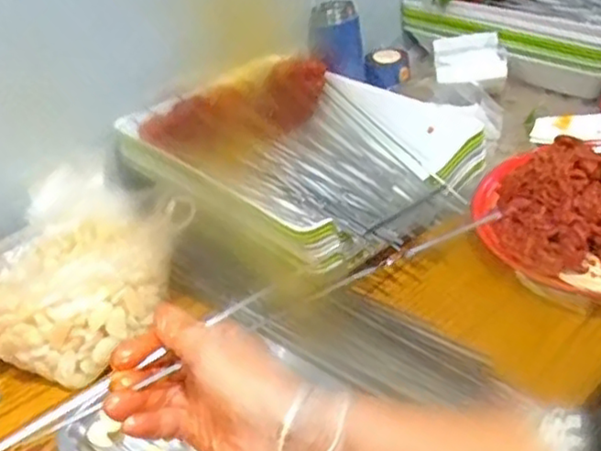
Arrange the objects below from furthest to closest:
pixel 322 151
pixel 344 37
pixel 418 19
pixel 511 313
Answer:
pixel 418 19
pixel 344 37
pixel 322 151
pixel 511 313

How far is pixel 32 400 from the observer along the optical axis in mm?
635

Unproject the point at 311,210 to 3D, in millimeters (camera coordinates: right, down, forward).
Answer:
(11, -16, 728)

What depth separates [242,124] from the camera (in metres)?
0.826

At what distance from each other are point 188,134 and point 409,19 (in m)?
0.498

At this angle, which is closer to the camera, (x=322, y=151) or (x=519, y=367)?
(x=519, y=367)

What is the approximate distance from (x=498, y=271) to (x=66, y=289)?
0.417 m

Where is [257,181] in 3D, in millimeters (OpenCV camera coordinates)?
(-49, -50, 797)

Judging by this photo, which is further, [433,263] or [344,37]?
[344,37]

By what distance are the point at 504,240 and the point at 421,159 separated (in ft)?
0.445

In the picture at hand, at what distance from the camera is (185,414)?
398 millimetres

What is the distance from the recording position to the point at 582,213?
0.705m

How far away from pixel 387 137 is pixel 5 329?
0.451 metres

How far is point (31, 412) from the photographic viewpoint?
24.71 inches

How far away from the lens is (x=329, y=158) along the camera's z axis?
0.803 meters

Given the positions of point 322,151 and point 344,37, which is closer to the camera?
point 322,151

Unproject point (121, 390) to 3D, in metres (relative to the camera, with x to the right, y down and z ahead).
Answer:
(-0.098, 0.090, 0.381)

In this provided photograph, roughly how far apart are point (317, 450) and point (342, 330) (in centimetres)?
31.9

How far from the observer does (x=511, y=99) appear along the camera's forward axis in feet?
3.233

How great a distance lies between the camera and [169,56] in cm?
97.6

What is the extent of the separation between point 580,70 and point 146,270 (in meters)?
0.677

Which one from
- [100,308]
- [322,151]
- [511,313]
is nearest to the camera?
[100,308]

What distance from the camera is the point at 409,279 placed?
0.735 m
